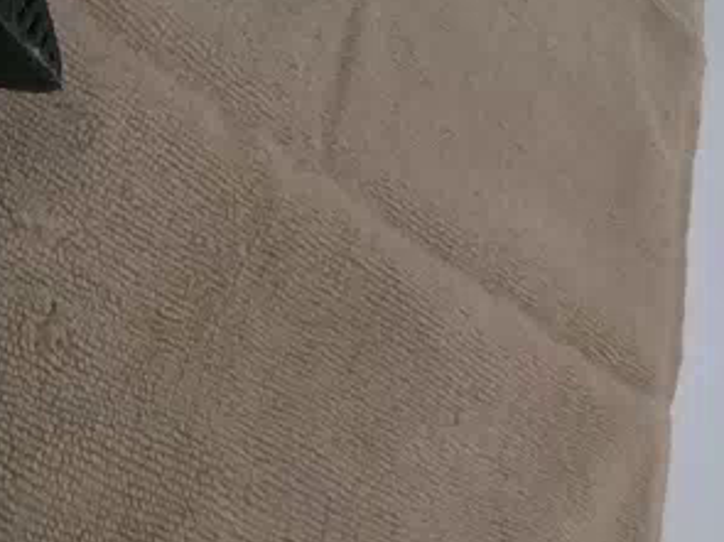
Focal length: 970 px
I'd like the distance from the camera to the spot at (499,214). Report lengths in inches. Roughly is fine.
12 in
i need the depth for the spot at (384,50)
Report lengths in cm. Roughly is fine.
30 cm
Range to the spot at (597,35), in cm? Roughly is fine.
38 cm
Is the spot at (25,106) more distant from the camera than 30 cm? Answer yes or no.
no
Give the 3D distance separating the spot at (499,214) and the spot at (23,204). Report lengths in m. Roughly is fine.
0.15 m
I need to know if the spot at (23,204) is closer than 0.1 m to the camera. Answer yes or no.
no
